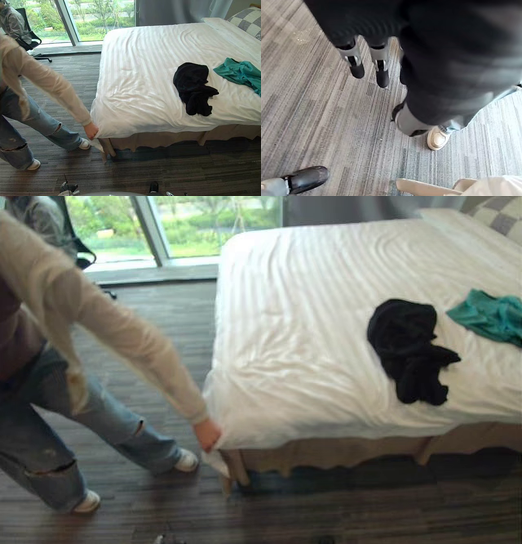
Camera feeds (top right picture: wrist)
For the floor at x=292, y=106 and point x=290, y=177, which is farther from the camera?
the floor at x=292, y=106
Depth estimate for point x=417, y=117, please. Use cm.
8.7 centimetres
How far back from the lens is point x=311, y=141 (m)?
0.552 metres
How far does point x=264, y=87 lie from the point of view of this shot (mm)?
576 millimetres
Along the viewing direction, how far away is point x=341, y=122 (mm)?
617 millimetres
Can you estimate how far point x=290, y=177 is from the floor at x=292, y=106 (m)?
0.244 metres
